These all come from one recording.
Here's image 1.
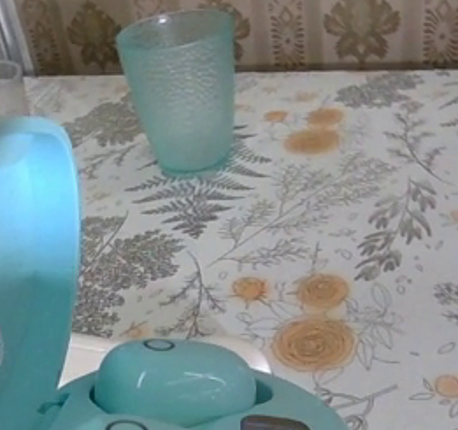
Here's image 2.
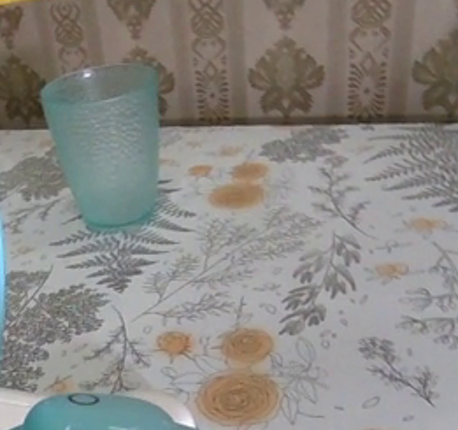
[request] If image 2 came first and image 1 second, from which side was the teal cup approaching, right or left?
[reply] Left.
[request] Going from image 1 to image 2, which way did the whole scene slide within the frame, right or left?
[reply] Left.
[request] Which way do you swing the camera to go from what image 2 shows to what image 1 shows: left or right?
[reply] Left.
